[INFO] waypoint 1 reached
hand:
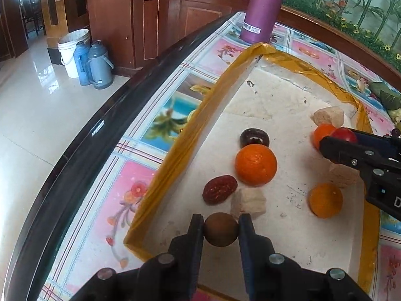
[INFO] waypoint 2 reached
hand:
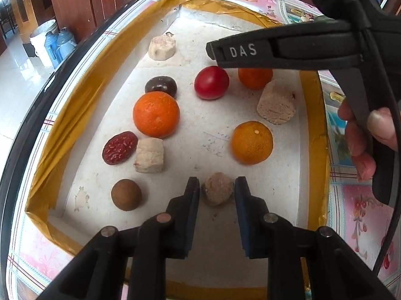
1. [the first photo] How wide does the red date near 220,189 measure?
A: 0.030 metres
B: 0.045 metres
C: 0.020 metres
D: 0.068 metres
C
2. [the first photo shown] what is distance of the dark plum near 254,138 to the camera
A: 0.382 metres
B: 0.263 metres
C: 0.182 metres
C
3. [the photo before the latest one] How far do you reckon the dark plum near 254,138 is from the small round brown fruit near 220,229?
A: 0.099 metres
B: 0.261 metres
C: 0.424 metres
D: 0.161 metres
A
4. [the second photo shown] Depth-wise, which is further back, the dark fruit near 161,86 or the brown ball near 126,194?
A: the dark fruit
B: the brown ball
A
